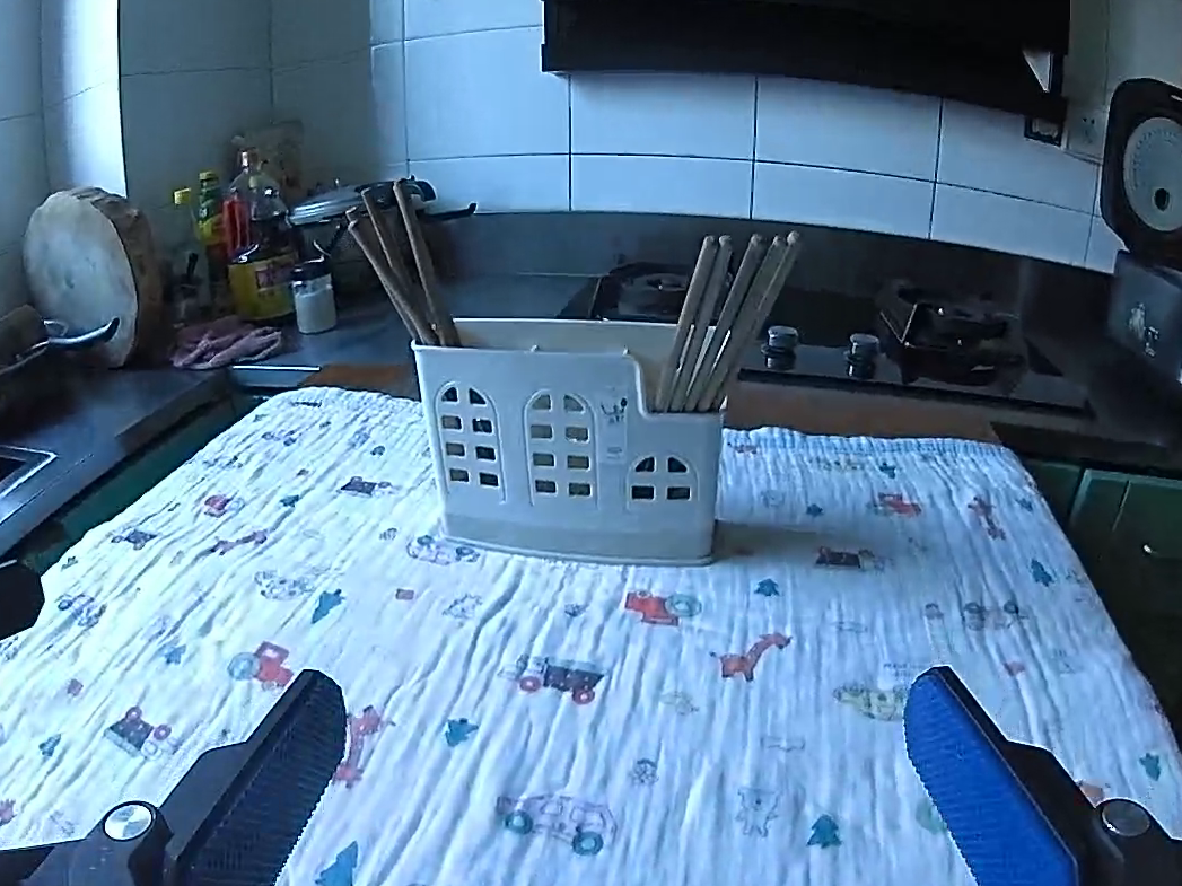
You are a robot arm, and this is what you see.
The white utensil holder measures 0.19m across.
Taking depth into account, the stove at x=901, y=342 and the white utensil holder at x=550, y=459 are 0.69m apart.
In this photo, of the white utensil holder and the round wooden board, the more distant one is the round wooden board.
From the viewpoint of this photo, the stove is 0.92m away.
